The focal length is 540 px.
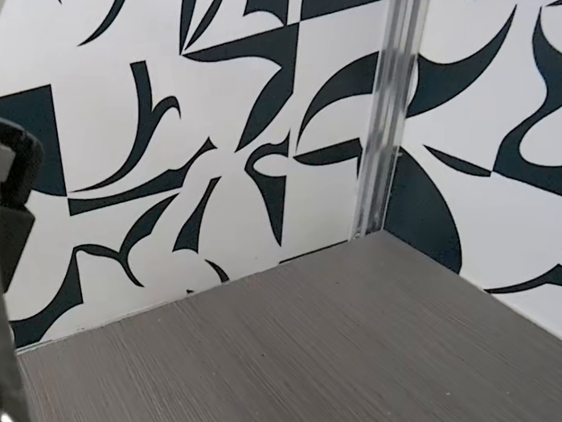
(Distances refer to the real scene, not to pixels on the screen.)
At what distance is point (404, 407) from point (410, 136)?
39.9 centimetres

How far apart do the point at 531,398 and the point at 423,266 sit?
23.0cm

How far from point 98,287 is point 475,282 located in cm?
50.3

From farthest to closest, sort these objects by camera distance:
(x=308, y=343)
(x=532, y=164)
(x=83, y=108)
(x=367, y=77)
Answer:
(x=367, y=77) > (x=532, y=164) > (x=308, y=343) > (x=83, y=108)

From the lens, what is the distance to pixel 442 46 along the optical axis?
838mm

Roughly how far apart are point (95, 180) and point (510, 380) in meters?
0.507

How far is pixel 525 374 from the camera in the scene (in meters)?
0.686

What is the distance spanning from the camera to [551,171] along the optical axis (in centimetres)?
76.1

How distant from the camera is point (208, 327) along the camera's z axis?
27.68 inches

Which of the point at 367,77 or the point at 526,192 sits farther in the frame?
the point at 367,77

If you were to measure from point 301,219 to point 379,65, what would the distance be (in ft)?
0.718

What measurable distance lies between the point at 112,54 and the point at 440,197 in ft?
1.600

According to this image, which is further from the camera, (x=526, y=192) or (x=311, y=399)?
(x=526, y=192)

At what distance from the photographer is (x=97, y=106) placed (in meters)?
0.651

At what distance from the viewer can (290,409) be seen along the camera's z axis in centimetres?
60.2

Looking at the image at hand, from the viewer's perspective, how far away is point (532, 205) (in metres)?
0.784

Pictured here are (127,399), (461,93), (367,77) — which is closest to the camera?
(127,399)

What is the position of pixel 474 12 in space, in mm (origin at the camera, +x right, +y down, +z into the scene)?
(199, -206, 797)

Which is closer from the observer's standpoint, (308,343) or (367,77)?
(308,343)

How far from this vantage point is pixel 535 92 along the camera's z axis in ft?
2.496

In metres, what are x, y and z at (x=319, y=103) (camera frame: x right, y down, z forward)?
(0.039, -0.133, 0.848)

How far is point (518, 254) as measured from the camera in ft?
2.634

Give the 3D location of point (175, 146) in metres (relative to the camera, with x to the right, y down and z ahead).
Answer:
(-0.140, -0.080, 0.738)
